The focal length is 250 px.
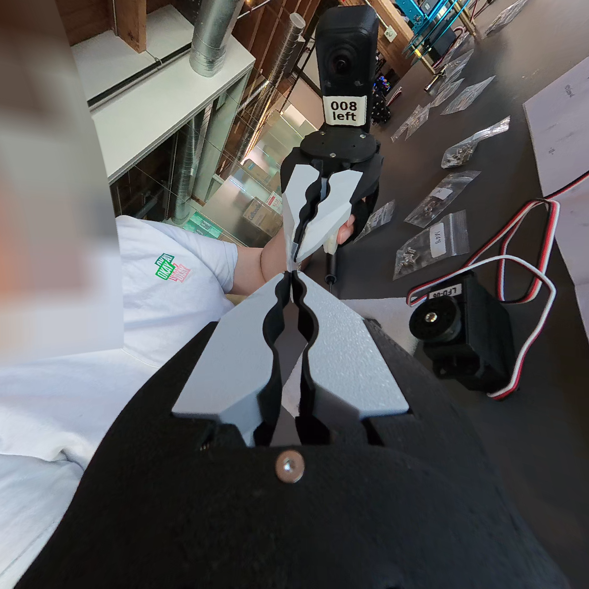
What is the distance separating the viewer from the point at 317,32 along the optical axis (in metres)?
0.18

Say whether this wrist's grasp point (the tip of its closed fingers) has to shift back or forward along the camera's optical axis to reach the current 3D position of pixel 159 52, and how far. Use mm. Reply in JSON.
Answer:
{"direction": "forward", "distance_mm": 2692}

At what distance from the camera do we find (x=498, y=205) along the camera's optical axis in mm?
172

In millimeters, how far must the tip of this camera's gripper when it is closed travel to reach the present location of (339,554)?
126

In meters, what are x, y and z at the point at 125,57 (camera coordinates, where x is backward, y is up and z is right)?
(-2.608, 2.501, -1.789)

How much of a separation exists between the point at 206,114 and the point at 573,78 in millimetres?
4553

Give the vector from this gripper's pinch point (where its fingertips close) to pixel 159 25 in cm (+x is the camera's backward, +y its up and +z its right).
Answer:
(-278.0, 318.5, -159.9)

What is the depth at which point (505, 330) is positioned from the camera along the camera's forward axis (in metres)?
0.12

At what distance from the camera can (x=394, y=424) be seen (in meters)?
0.06

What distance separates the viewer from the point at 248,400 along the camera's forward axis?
0.07m

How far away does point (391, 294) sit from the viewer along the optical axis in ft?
0.70

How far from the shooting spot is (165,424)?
62mm

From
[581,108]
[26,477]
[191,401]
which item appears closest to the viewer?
[191,401]

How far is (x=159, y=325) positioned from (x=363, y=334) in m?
0.34

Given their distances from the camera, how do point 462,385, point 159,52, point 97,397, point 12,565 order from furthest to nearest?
point 159,52 → point 97,397 → point 12,565 → point 462,385

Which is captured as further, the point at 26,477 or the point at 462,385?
the point at 26,477

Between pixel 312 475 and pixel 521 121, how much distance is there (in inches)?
11.72

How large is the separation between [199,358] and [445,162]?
0.964 feet

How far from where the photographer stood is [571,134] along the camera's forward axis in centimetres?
15.1

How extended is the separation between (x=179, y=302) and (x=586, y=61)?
47.7 centimetres

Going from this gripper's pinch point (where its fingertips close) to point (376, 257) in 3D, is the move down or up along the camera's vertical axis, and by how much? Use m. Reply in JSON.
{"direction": "up", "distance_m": 0.026}

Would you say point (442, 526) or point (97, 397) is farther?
point (97, 397)

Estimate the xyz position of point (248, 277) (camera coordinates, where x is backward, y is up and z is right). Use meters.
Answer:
(-0.496, 0.034, -0.093)

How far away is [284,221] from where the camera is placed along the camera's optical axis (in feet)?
0.66

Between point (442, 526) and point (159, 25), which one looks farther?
point (159, 25)

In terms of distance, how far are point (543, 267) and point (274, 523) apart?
6.21 inches

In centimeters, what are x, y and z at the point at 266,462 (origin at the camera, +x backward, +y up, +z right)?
(-5.1, -3.5, -0.6)
